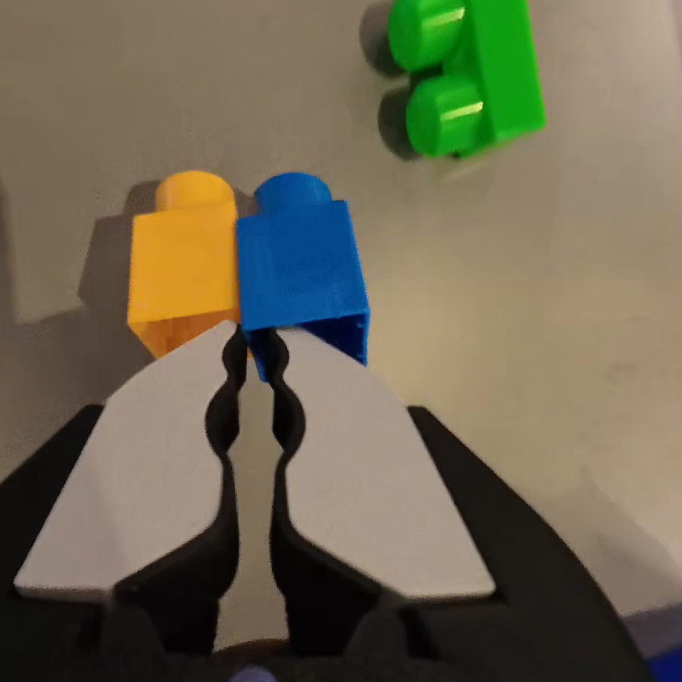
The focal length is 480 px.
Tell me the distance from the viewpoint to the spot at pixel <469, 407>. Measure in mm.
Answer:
230 millimetres
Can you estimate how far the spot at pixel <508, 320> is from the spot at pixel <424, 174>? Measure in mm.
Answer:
74 millimetres
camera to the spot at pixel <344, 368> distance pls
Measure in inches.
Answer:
4.2 inches
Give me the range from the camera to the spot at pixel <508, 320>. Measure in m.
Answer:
0.231 metres
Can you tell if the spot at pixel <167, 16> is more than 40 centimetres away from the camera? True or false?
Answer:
false
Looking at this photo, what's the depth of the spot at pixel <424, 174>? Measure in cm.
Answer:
21.3 centimetres
